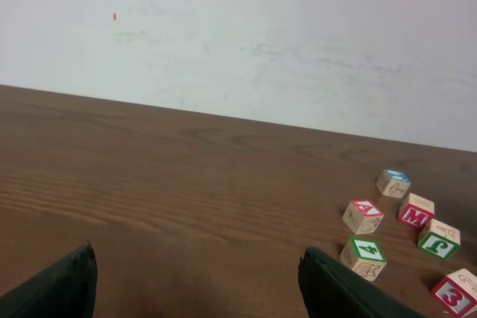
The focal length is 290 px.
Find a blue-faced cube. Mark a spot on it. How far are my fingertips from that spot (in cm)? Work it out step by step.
Where the fingertips would meet: at (196, 261), depth ≈ 9.5 cm
Blue-faced cube: at (394, 182), depth ≈ 41.9 cm
Forward = object depth - fingertip depth = 41.9 - 9.5 = 32.4 cm
Right of the fingertips ≈ 28.8 cm
Down from the fingertips ≈ 0.0 cm
Total distance = √(forward² + right² + down²) = √(32.4² + 28.8² + 0.0²) = 43.3 cm
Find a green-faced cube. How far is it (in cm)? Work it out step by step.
Pixel: (439, 237)
Edge pixels: (433, 255), (446, 224)
Span in pixels = √((446 - 433)² + (255 - 224)²) = 34 px
Real span ≈ 4.0 cm
Distance = focal length · real span / span in pixels = 290 · 4.0 / 34 = 34.1 cm
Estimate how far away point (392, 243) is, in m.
0.35
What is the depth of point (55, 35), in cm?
55.3
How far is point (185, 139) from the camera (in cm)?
51.0
